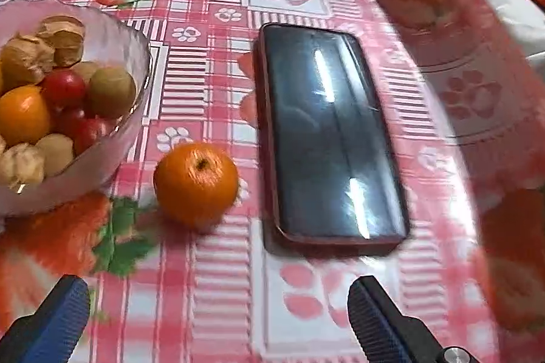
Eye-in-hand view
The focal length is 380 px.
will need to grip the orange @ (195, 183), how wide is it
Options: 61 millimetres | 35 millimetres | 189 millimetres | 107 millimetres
35 millimetres
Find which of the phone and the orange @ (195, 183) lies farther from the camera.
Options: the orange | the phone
the phone
